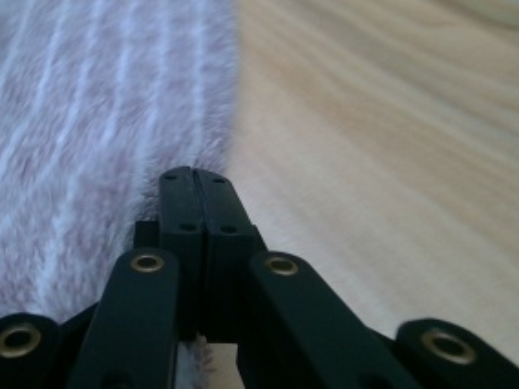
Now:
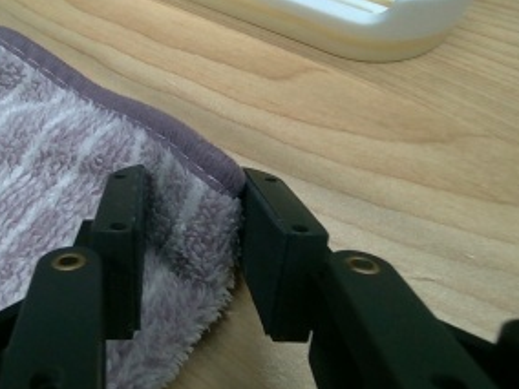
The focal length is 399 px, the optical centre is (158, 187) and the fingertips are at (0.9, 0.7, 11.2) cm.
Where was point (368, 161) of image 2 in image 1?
[495, 96]
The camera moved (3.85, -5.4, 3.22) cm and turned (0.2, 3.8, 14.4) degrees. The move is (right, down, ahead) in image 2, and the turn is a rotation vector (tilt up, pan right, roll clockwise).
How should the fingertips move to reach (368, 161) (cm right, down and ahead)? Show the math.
Same point in image 1: (495, 96)
Lens distortion: small
Corrected for the turn = (495, 96) rotated by (-0.2, -3.8, -14.4) degrees = (421, 28)
Disparity in y = 28 − 161 = -133 px
Pixels from centre = 28 − 187 = -159 px
Depth = (focal length × move down − pixels from centre × move ahead) ÷ disparity = (399 × (-5.4) − (-159) × 3.22) ÷ (-133) = (-2154.6 − (-511.98)) ÷ (-133) = -1642.62 ÷ (-133) = 12.4 cm
Right of the camera = (x − centre x) × depth ÷ focal length = (368 − 158) × 12.4 ÷ 399 = 6.5 cm
Down from the camera = (y − centre y) × depth ÷ focal length = (161 − 187) × 12.4 ÷ 399 = -0.8 cm
Offset = (right, down, depth) − fingertips = (6.5, -0.8, 12.4) − (0.9, 0.7, 11.2) = (5.6, -1.5, 1.2) cm
Is that point where the fingertips would close? no
